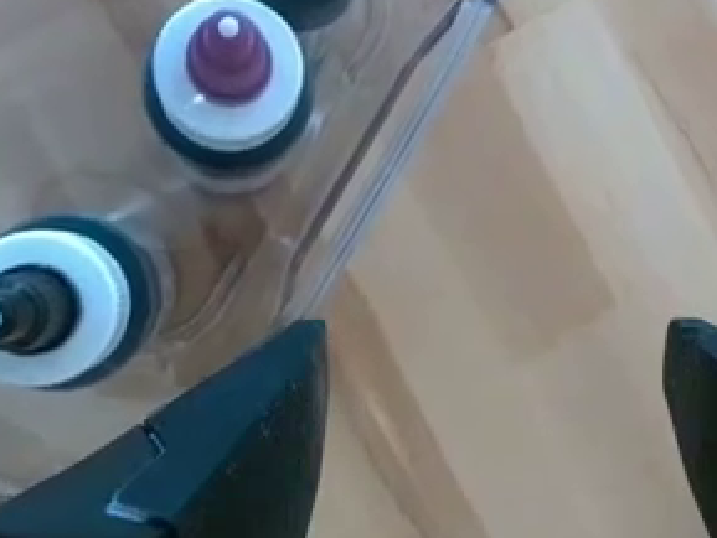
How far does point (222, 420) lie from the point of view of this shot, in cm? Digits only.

8

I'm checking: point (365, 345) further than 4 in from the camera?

Yes

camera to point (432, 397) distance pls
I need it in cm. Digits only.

26

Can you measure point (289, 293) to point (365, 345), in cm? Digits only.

3

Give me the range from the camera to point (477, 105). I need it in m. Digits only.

0.26

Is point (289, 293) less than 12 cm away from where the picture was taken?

No

